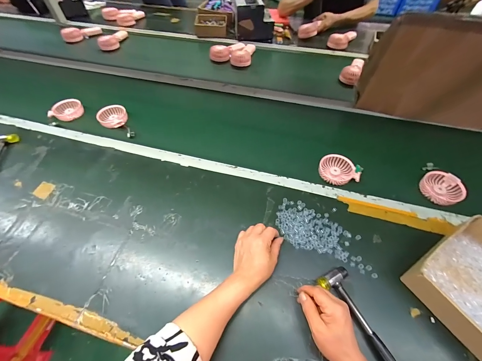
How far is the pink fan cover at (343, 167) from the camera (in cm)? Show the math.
Edges: (318, 169), (362, 169)
Real span: about 12.4 cm
Span in the image = 362 - 318 = 44 px
Focal length: about 220 px
Depth = focal length * real span / span in the image = 220 * 12.4 / 44 = 62.0 cm
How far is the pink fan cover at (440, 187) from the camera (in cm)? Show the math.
Edges: (419, 188), (466, 188)
Real span: about 12.4 cm
Span in the image = 466 - 419 = 47 px
Depth = focal length * real span / span in the image = 220 * 12.4 / 47 = 58.0 cm
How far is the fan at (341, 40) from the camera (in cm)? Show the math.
Edges: (327, 41), (356, 36)
Real span: about 13.3 cm
Span in the image = sqrt((356 - 327)^2 + (41 - 36)^2) = 29 px
Depth = focal length * real span / span in the image = 220 * 13.3 / 29 = 100.9 cm
